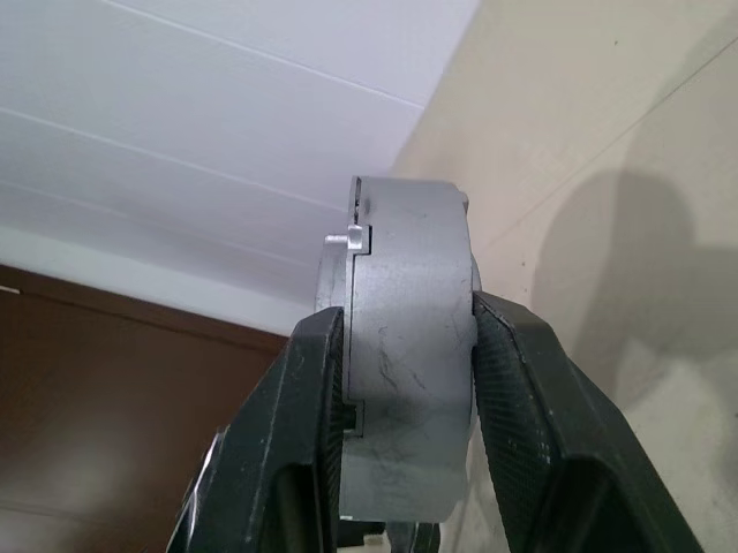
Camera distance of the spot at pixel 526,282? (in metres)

0.278 metres

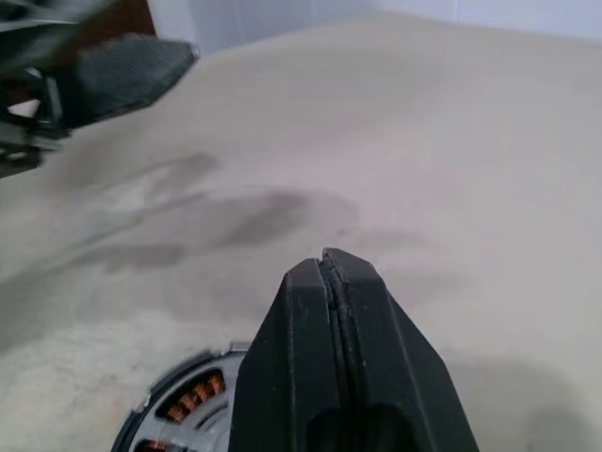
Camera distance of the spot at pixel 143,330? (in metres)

0.228 metres

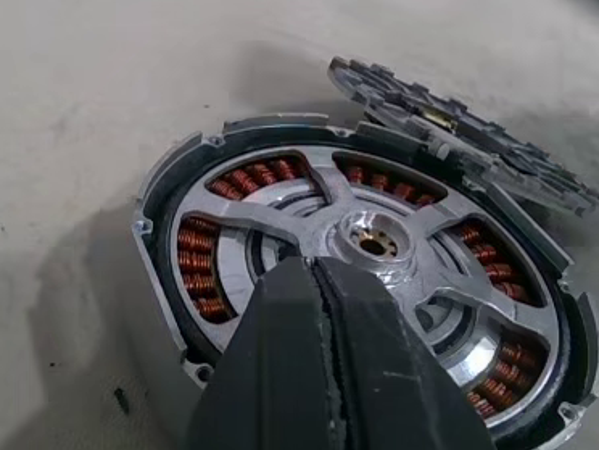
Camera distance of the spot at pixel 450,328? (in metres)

0.134 metres

